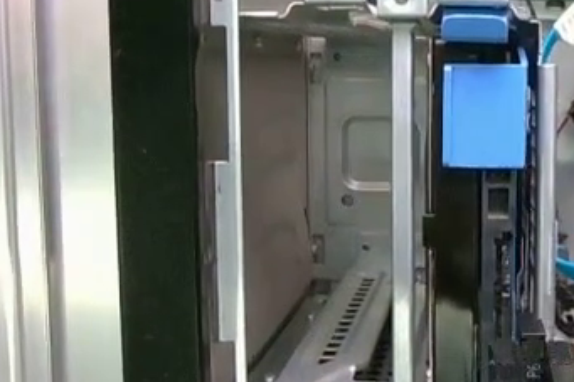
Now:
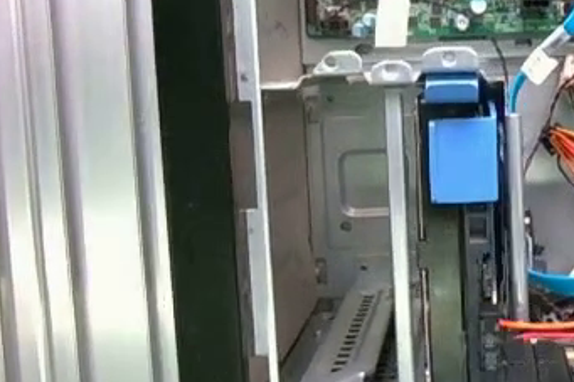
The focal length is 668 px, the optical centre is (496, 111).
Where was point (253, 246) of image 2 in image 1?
[221, 207]
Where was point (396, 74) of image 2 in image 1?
[407, 6]
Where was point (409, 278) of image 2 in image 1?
[413, 257]
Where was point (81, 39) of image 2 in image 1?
out of view
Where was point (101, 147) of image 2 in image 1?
[84, 99]
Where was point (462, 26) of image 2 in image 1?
out of view
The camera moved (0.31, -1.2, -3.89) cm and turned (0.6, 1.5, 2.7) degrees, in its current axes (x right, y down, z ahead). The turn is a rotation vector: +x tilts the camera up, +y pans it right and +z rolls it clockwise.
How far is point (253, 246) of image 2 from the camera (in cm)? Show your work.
In image 1: (221, 207)
Lens distortion: small
Corrected for the turn = (221, 207) rotated by (-0.6, -1.5, -2.7) degrees = (205, 229)
Shift in x = 205 - 253 = -48 px
Pixels from centre = 205 - 496 = -291 px
Depth = (focal length * move right - pixels from centre * move ahead) / shift = (668 * 0.31 - (-291) * (-3.89)) / (-48) = (207.08 - 1131.99) / (-48) = -924.91 / (-48) = 19.3 cm
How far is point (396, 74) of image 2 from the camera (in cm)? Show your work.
In image 1: (407, 6)
Lens distortion: small
Corrected for the turn = (407, 6) rotated by (-0.6, -1.5, -2.7) degrees = (385, 17)
Shift in y = 17 - 74 = -57 px
Pixels from centre = 17 - 111 = -94 px
Depth = (focal length * move down - pixels from centre * move ahead) / shift = (668 * (-1.2) - (-94) * (-3.89)) / (-57) = (-801.6 - 365.66) / (-57) = -1167.26 / (-57) = 20.5 cm
